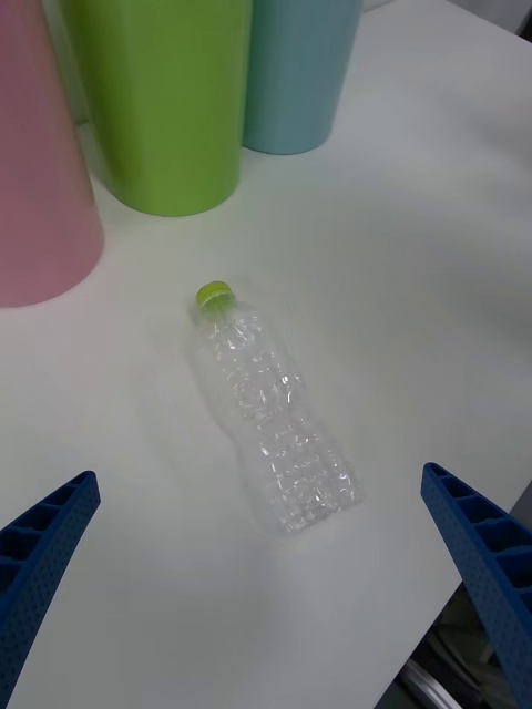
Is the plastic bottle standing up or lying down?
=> Lying down
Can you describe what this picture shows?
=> A clear plastic bottle with a green cap lies on a white table between two blue gripper fingers, with pink, green and blue round containers behind it.
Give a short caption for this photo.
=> Plastic bottle near colourful containers
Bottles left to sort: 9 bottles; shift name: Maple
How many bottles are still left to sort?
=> There are 9 bottles left to sort.
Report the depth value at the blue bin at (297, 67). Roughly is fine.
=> It's roughly 16 inches from the lens.
